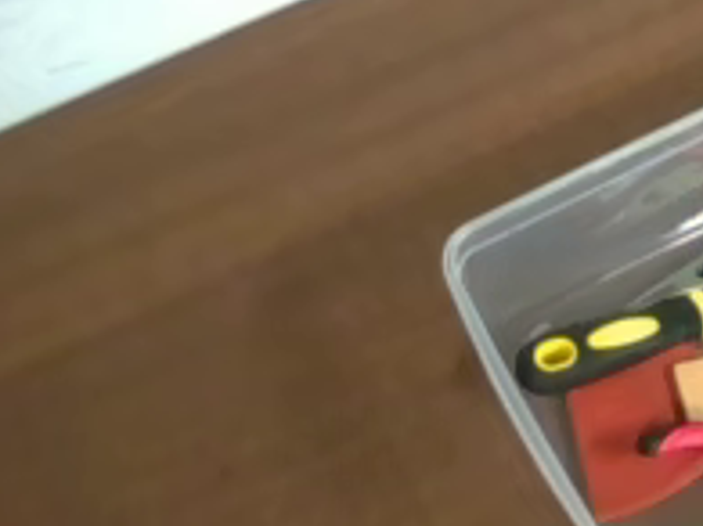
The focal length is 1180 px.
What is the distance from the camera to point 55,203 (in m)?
0.685

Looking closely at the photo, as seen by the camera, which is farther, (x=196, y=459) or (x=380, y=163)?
(x=380, y=163)

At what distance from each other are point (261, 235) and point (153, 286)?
0.212 feet

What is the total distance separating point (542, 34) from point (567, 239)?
0.173m

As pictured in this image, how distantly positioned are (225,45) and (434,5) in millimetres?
126

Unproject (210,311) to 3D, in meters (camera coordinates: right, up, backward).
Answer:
(-0.074, -0.027, -0.636)

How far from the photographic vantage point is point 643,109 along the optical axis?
64.9 cm

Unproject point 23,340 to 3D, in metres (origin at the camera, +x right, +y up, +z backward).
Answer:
(-0.175, -0.043, -0.647)

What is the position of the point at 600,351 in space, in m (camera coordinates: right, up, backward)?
(0.119, -0.042, -0.549)

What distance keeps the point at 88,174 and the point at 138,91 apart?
6.0cm

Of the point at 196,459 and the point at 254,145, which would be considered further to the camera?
the point at 254,145

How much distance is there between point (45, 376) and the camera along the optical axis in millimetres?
635

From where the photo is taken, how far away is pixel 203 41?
2.366ft

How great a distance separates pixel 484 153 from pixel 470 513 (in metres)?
0.205

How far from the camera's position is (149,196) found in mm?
677

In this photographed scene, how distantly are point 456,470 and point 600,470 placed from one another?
0.232ft

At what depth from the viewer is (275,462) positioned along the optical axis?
0.589 metres

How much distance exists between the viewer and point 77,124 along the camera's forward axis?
708 mm

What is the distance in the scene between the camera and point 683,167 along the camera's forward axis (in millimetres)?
547

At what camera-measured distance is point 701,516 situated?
537 millimetres
